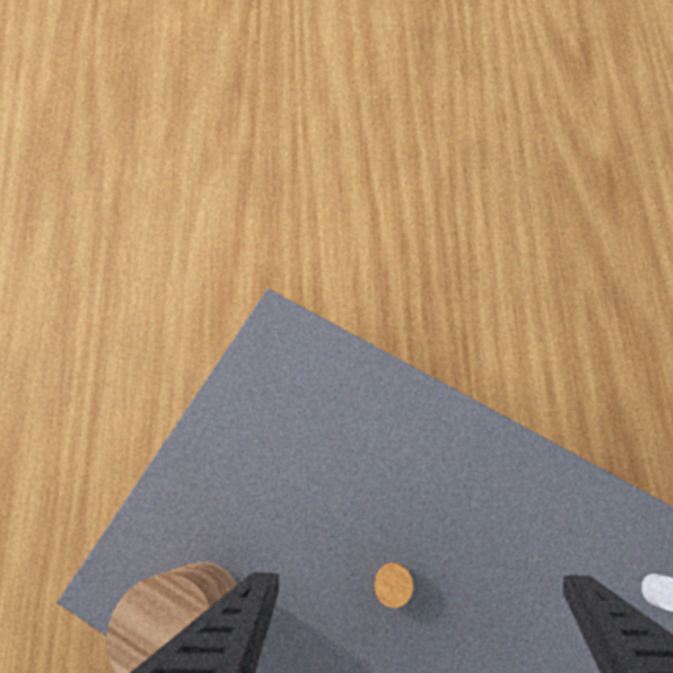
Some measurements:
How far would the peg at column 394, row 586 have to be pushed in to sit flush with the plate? around 0.8 cm
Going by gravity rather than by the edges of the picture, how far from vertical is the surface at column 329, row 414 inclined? around 90 degrees
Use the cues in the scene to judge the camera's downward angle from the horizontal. around 74 degrees
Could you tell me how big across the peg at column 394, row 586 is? around 1.2 cm
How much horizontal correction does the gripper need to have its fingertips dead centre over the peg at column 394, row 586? around 0.9 cm
